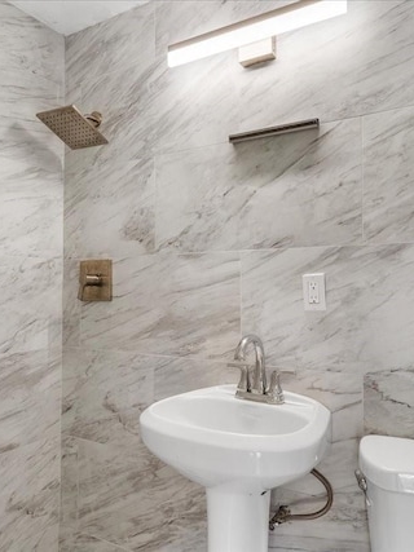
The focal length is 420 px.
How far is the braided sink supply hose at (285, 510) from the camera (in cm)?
122.4
